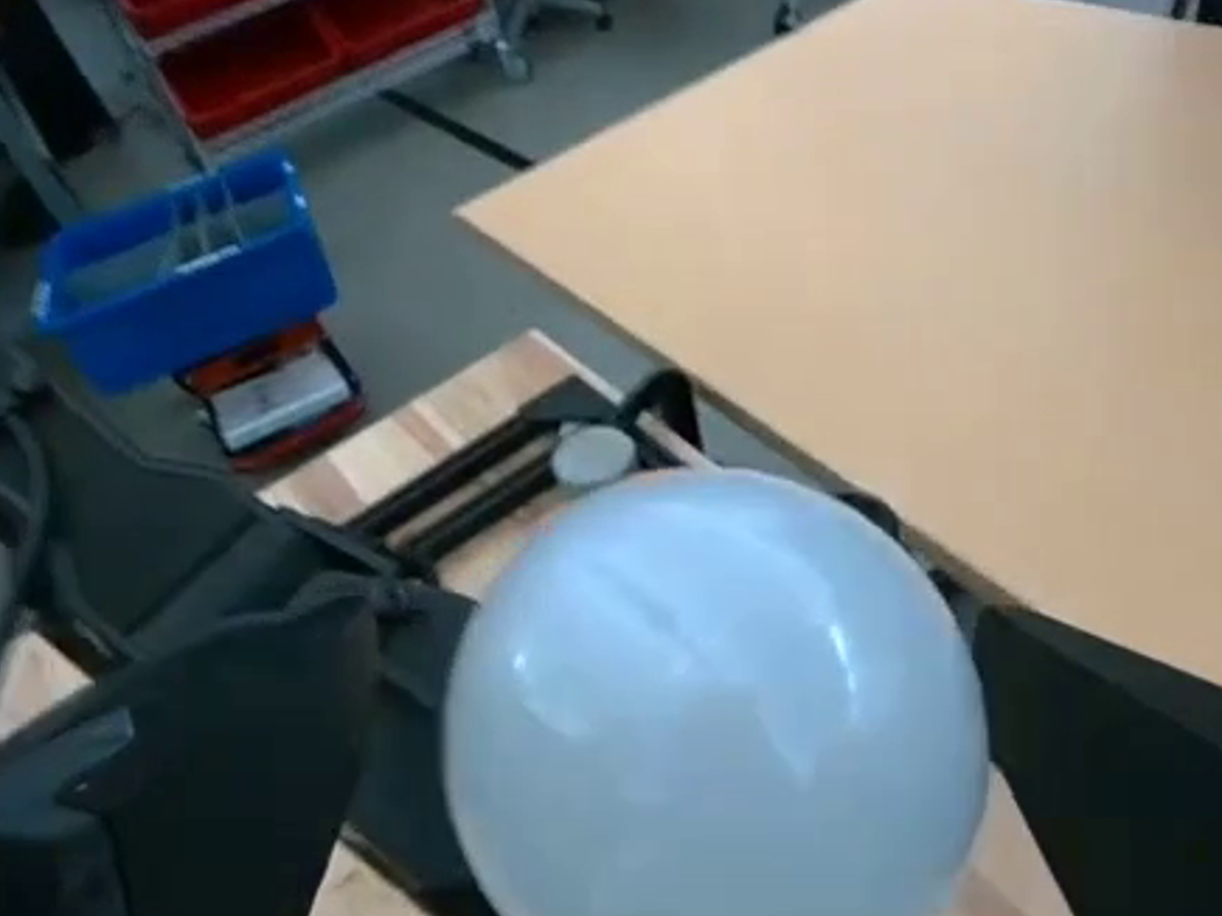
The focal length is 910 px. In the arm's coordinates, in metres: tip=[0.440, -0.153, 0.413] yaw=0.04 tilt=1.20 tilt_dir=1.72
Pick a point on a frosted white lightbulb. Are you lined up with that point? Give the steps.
Frosted white lightbulb: at (717, 709)
Spot straight below the gripper: (682, 629)
Error right in the image ≈ 0.004 m
Error up in the image ≈ -0.019 m
Image right, in the arm's axes = (cos(yaw), sin(yaw)) = (cos(0.04), sin(0.04)) = (0.999, 0.040)
Image up, in the arm's axes = (-sin(yaw), cos(yaw)) = (-0.040, 0.999)
Move = error right · image right + error up · image up = 0.004 · (0.999, 0.040) + (-0.019) · (-0.040, 0.999) = (0.005, -0.019) m
New position = tip + move = (0.440, -0.153) + (0.005, -0.019) = (0.445, -0.172) m
Distance to move = √(0.005² + (-0.019)²) = 0.01965 m
Lined up (within 0.02 m)? 0.01965 < 0.02, so yes
